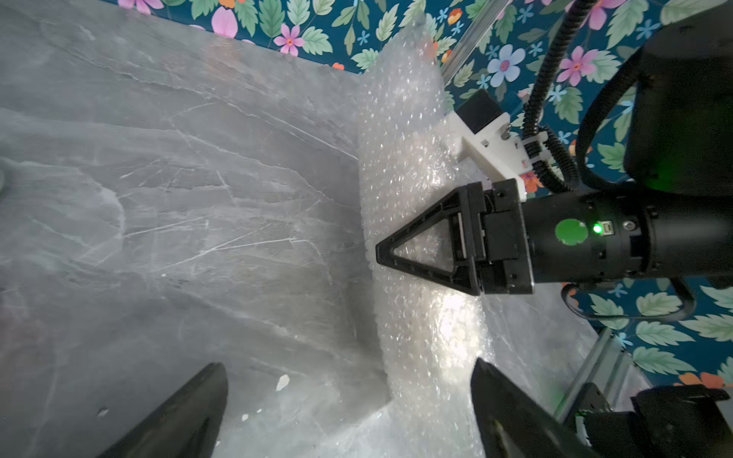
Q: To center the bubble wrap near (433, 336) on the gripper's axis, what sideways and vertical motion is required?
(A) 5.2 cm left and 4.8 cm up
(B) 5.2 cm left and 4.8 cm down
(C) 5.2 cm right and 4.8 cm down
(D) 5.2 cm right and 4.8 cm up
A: (C)
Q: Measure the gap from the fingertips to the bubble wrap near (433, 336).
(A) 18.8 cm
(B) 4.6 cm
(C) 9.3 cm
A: (C)
